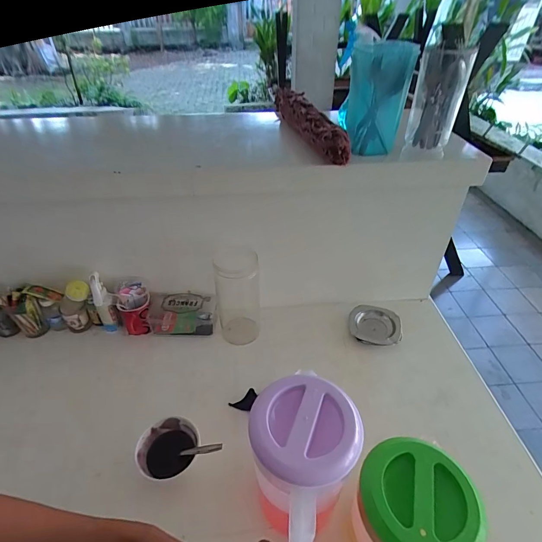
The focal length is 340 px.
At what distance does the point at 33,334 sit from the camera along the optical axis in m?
0.800

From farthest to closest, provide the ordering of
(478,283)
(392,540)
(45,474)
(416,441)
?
(478,283) → (45,474) → (416,441) → (392,540)

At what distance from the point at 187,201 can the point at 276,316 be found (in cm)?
34.2

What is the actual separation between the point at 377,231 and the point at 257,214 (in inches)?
11.20

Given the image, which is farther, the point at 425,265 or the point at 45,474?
the point at 425,265

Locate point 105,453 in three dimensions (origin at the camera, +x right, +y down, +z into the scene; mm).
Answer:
(-281, 310, 585)

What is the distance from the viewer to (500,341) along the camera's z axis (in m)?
1.854

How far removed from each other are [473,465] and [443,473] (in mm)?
222

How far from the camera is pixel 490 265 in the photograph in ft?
8.188

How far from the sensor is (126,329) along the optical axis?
79.2cm

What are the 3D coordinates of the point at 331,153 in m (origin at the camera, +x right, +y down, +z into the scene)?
(0.102, -0.199, 0.582)

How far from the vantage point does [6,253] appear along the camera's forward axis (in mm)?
707

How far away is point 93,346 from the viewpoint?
77.4 cm

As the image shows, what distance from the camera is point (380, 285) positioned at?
0.897 metres

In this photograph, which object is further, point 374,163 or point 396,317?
point 396,317

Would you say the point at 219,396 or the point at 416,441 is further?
the point at 219,396

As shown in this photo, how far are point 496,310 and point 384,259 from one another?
168.2 centimetres

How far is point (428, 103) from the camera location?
64.1cm

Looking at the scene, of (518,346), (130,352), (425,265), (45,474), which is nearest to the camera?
(45,474)

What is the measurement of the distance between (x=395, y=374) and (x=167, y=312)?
500 mm

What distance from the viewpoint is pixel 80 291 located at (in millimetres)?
737

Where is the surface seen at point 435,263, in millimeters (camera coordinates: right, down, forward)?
(399, -19, 833)

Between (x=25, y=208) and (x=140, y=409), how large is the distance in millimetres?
428
